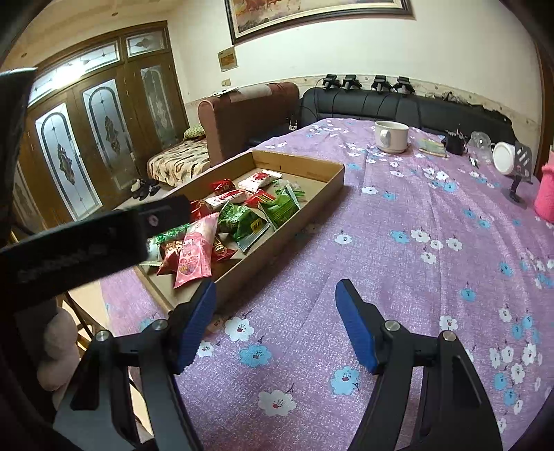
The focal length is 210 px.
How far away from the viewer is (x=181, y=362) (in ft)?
0.20

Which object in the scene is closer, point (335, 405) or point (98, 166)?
point (335, 405)

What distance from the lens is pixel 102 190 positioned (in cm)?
215.8

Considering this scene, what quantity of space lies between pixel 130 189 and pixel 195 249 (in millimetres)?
3122

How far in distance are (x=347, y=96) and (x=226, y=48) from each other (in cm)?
167.0

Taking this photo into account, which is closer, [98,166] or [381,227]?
[381,227]

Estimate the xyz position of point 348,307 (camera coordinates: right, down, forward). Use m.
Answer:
(0.035, 0.038, 0.094)

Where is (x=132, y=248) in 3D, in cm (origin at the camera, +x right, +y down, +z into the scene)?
(-4.8, 0.6, 6.1)

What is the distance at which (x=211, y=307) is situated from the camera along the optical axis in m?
0.10

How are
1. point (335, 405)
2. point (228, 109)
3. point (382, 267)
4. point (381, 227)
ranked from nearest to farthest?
point (335, 405)
point (382, 267)
point (381, 227)
point (228, 109)

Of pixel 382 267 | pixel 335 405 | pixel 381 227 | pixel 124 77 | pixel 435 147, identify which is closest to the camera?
pixel 335 405

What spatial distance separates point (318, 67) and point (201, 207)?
1915 millimetres

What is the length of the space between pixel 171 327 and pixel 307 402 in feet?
0.35

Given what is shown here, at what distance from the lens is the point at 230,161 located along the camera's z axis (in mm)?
385

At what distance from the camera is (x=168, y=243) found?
0.21m

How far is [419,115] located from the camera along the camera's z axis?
1.04 metres

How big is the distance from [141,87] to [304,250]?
11.002 ft

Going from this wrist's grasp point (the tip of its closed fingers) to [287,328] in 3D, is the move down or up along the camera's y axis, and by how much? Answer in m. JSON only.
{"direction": "down", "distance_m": 0.044}

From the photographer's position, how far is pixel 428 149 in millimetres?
415

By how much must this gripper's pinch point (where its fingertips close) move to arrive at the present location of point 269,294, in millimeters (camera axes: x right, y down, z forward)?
(-6, 23, 62)

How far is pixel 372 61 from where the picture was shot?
116.3cm

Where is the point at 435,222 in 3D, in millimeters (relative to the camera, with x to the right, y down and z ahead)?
(218, -9, 229)

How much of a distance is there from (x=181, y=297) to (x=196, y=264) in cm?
4.5

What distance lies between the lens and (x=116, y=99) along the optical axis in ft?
6.10

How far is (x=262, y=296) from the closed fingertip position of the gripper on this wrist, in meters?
0.07

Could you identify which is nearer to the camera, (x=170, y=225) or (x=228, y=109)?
(x=170, y=225)

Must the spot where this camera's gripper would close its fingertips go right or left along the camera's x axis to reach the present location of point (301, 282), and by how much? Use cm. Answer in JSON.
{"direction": "right", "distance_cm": 2.4}
